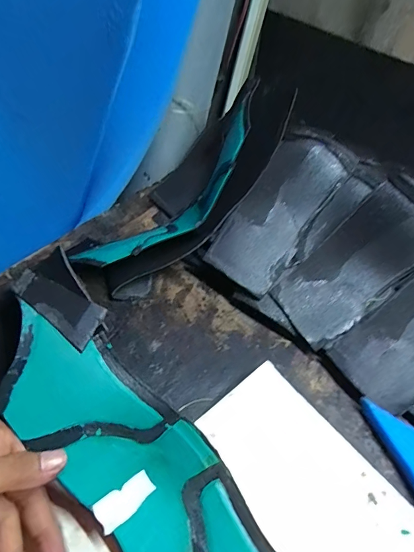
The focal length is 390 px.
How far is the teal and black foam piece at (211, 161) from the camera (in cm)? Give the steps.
Edge pixels: (105, 282), (296, 90)
Real size ≈ 31.2 cm
Size in pixels = √((296 − 105)² + (282 − 90)²) = 271 px
Depth = focal length × real size ÷ size in pixels = 390 × 31.2 ÷ 271 = 44.9 cm
